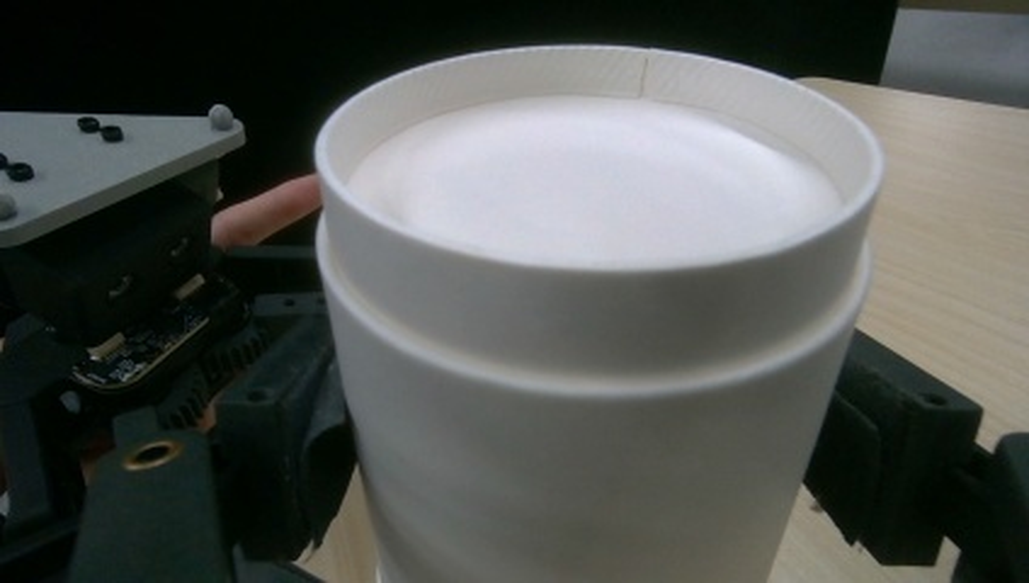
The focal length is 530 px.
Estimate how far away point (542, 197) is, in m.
0.067
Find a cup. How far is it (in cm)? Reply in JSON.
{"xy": [508, 382], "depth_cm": 4.7}
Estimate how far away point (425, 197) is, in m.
0.067
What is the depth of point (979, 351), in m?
0.243
